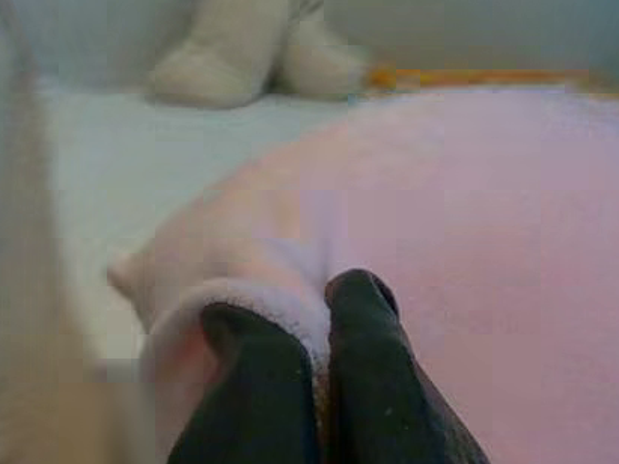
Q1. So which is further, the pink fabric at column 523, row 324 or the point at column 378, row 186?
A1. the point at column 378, row 186

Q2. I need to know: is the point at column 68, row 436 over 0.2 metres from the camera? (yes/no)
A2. yes

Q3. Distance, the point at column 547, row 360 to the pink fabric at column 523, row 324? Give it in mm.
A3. 8 millimetres

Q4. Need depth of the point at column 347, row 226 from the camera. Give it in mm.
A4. 125 millimetres

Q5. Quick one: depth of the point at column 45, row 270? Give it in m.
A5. 0.603 metres

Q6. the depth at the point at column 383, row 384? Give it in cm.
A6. 6.8 centimetres

